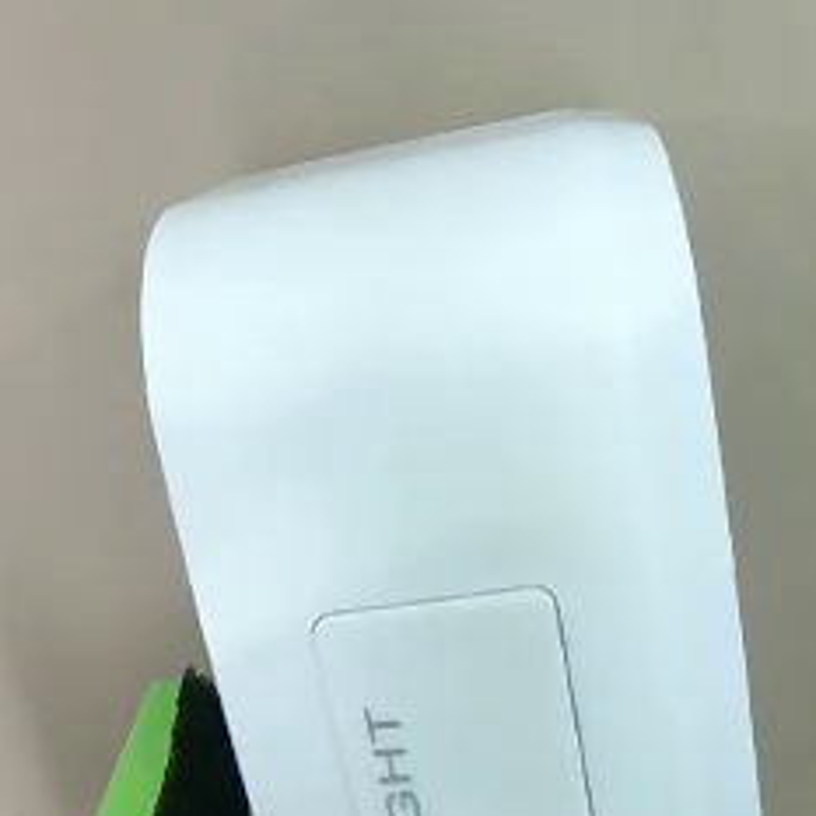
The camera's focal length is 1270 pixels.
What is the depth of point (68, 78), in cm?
16.5
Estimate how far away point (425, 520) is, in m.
0.107
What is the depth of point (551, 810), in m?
0.110
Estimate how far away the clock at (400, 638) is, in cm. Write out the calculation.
Real span ≈ 4.7 cm
Edge pixels: (212, 664), (736, 592)
Span in pixels = √((736 − 212)² + (664 − 592)²) = 529 px
Depth = focal length × real span ÷ span in pixels = 1270 × 4.7 ÷ 529 = 11.3 cm
